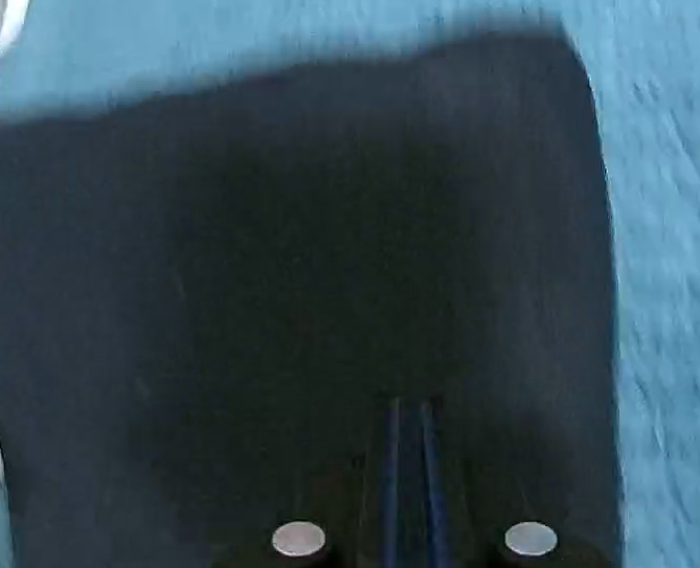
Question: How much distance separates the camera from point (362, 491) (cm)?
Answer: 9.8 centimeters

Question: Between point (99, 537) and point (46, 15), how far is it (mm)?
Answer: 317 millimeters

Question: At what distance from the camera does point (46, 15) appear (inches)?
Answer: 14.3 inches

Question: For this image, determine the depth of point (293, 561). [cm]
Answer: 7.9 centimeters

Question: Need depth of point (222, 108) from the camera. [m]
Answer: 0.286 meters

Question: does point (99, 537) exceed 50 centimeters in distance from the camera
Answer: no

